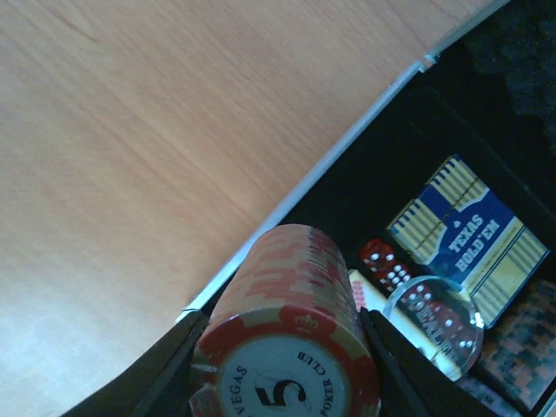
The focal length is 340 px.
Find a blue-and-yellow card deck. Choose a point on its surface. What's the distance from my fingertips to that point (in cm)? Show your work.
Where the fingertips would meet: pixel (282, 328), depth ≈ 9.5 cm
Blue-and-yellow card deck: pixel (456, 229), depth ≈ 20.9 cm
Ahead = object depth - fingertip depth = 20.9 - 9.5 = 11.4 cm
Right of the fingertips ≈ 10.9 cm
Down from the fingertips ≈ -2.0 cm
Distance = √(ahead² + right² + down²) = √(11.4² + 10.9² + (-2.0)²) = 15.9 cm
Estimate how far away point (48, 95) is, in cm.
19.9
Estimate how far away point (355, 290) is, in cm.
19.6
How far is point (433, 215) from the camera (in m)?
0.208
